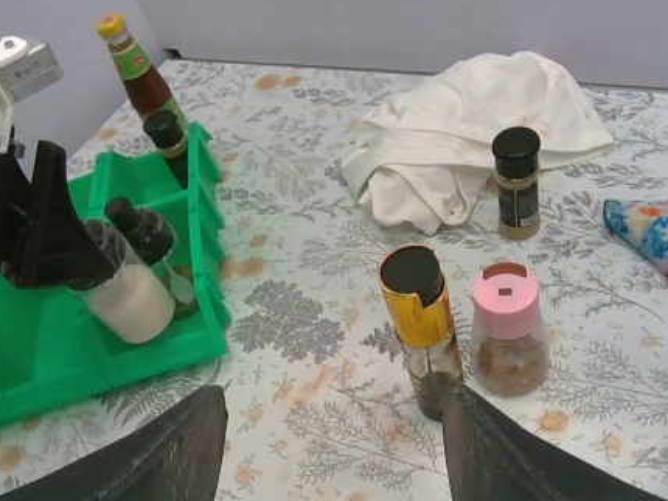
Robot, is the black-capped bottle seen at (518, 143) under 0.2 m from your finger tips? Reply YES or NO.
NO.
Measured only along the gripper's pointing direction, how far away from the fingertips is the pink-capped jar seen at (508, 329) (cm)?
19.6 cm.
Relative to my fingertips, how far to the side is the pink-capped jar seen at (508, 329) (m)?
Right by 0.123 m.
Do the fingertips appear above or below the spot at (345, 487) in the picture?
Above.
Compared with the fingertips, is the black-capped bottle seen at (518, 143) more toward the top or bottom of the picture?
Top.
